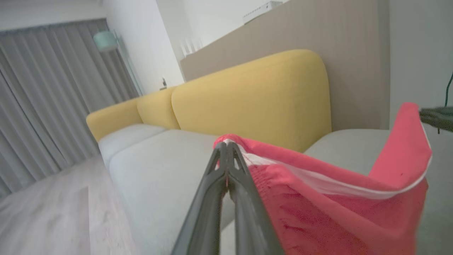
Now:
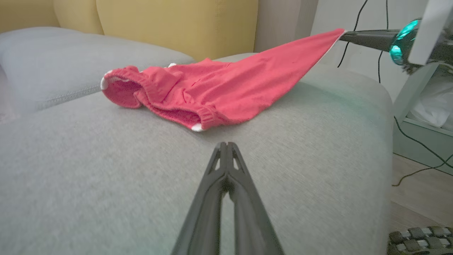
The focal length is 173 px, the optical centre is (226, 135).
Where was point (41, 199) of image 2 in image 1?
out of view
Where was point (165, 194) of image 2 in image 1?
out of view
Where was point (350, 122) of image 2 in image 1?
out of view
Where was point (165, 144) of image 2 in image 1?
out of view
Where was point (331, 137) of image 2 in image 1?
out of view
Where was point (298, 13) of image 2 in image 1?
[378, 78]
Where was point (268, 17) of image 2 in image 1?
[339, 88]
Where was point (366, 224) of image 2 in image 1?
out of view
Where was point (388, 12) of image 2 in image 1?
out of view
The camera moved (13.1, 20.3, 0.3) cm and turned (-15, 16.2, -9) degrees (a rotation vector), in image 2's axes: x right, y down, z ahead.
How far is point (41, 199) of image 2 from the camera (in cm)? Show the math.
Same point in image 1: out of view, so can't triangulate
Depth ≈ 14.2 cm
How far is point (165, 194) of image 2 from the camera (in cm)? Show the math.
Same point in image 1: out of view, so can't triangulate
Depth ≈ 15.1 cm
